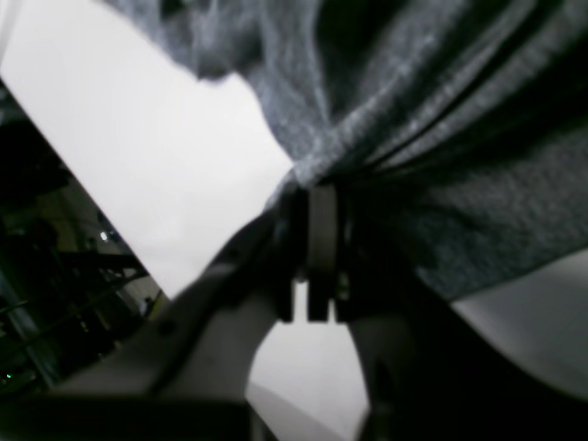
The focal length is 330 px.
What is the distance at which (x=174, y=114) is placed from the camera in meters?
0.255

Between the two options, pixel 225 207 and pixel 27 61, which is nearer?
pixel 225 207

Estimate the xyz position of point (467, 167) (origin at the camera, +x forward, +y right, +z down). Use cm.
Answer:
(11.1, 5.9, -1.8)

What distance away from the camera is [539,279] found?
0.398ft

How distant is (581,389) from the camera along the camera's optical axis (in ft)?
0.420

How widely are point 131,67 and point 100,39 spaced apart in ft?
0.152

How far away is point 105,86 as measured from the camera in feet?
1.020

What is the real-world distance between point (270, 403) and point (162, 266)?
18.8 centimetres

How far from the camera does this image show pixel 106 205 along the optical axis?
16.78 inches

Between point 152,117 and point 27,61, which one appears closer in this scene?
point 152,117

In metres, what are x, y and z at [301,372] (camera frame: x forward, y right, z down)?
(0.274, 0.007, 0.126)

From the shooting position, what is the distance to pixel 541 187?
10.2 centimetres

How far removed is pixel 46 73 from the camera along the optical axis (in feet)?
1.298

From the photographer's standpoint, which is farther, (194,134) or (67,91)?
(67,91)

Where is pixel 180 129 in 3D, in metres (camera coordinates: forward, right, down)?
(0.256, -0.085, -0.068)

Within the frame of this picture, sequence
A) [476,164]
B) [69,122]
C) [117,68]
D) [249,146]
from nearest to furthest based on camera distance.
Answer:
[476,164] → [249,146] → [117,68] → [69,122]

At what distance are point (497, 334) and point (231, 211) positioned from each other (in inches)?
7.27

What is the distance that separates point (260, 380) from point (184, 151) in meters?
0.228

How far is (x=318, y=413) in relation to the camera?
0.283 meters

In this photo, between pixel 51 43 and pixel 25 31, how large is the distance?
0.234 ft

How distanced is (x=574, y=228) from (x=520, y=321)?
51mm

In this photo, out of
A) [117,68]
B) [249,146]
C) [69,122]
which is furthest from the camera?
[69,122]

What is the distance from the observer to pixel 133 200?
36.4cm
